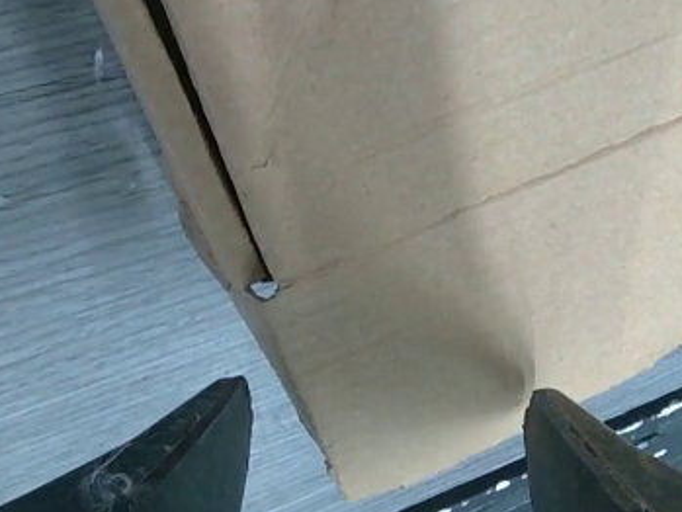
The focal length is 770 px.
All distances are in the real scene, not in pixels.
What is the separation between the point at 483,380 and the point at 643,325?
3.7 centimetres

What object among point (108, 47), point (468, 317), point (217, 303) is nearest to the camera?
point (468, 317)

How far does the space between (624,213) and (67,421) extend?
0.148m

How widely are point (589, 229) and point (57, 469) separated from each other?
0.507 ft

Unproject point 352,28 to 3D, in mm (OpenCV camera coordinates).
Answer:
(2, -31, 105)

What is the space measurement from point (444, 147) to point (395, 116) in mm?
10

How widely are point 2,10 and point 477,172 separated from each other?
0.307 ft

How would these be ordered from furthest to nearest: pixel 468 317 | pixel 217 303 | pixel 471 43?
1. pixel 217 303
2. pixel 468 317
3. pixel 471 43

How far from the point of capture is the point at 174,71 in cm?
10.3

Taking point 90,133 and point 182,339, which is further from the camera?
point 182,339

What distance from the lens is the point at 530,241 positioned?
13.2 centimetres

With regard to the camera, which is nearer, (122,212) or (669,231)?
(669,231)

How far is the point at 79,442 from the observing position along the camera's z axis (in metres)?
0.207

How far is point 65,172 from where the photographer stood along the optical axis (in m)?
0.168

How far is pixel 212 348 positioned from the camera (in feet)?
0.681

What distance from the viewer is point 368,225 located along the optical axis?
119 mm

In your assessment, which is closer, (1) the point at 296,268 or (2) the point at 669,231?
(1) the point at 296,268

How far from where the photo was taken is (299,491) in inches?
9.95

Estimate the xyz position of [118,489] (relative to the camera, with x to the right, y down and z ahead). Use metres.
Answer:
(-0.026, 0.028, 0.091)

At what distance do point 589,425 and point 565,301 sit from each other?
3.4 centimetres

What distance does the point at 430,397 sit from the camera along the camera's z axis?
0.462ft

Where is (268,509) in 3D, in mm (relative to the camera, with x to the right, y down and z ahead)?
(-24, 84, 251)

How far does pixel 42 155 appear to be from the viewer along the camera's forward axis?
16.4cm
